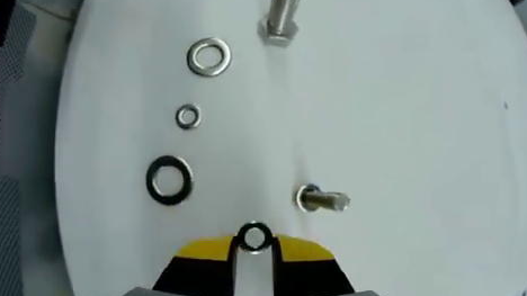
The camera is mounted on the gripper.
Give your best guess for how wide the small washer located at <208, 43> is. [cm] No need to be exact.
about 3 cm
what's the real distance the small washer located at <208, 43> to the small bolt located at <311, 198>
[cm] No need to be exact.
about 14 cm
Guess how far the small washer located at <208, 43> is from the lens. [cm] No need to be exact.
about 18 cm
